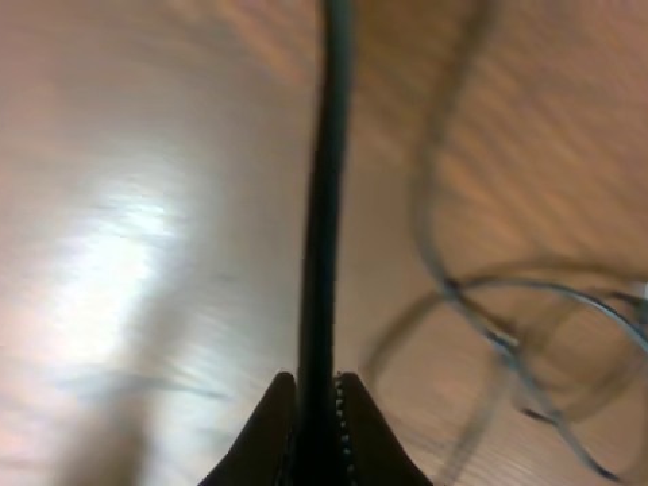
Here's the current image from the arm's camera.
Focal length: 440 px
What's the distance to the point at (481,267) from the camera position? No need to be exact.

Approximately 27cm.

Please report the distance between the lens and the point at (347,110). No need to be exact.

Approximately 23cm.

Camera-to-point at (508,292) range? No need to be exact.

Approximately 28cm.

